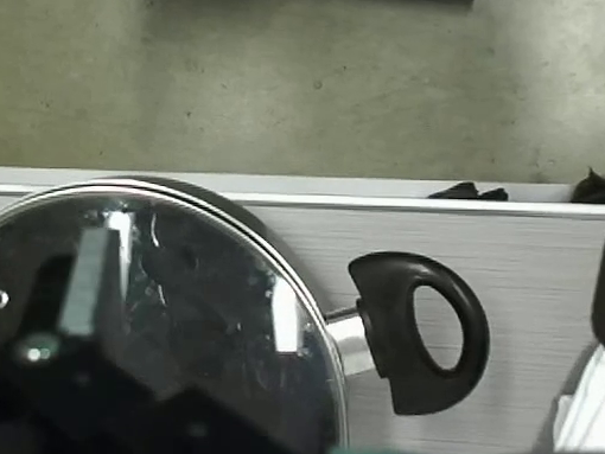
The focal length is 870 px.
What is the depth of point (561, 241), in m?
0.513
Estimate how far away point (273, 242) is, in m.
0.468
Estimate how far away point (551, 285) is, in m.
0.515
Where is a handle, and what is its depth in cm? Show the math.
Location: (426, 388)
Edges: (403, 252), (450, 406)
Span in the image = sqrt((450 - 403)**2 + (406 - 252)**2) = 161 px
Real span ~ 7.8 cm
Distance from the camera = focal length * real span / span in the image = 870 * 7.8 / 161 = 42.1 cm
